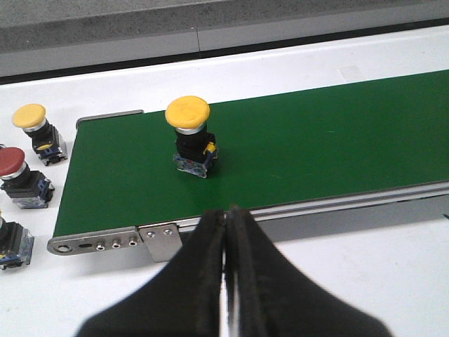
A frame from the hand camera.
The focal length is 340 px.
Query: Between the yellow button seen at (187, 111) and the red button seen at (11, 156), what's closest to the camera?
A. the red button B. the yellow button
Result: B
